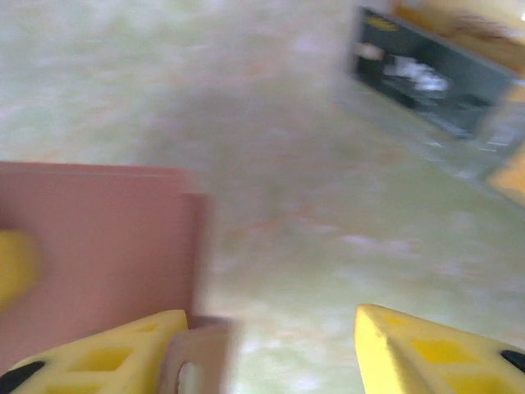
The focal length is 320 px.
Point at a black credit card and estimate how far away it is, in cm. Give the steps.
Position in the image: (451, 86)
Edge pixels: (355, 43), (493, 107)
Size in pixels = √((493 - 355)² + (107 - 43)²) = 152 px
Physical size ≈ 8.3 cm
Depth = focal length × physical size / size in pixels = 320 × 8.3 / 152 = 17.5 cm
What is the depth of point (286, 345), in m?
0.19
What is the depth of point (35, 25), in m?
0.34
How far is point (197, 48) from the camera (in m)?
0.27
